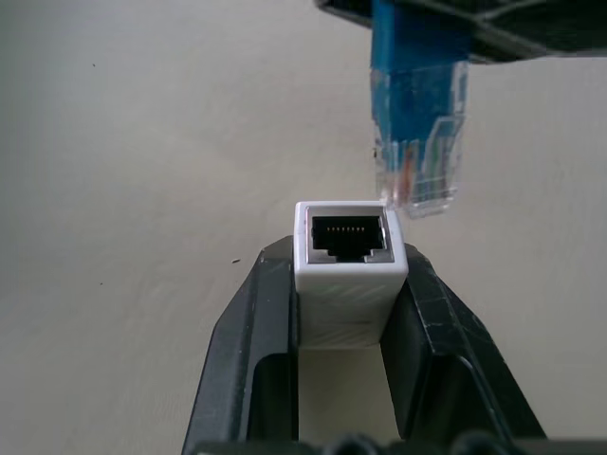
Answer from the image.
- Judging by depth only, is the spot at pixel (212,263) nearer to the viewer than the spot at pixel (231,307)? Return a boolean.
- false
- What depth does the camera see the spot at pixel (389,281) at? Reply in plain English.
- 70 millimeters, roughly.
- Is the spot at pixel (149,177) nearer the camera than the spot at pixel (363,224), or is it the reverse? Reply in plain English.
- The closer one is the spot at pixel (363,224).
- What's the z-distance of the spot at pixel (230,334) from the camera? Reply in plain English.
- Maybe 62 millimeters.
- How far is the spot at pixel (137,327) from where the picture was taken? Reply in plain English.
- The camera is 89 millimeters from the spot at pixel (137,327).
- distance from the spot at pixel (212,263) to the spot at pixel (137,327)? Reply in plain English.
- About 24 millimeters apart.
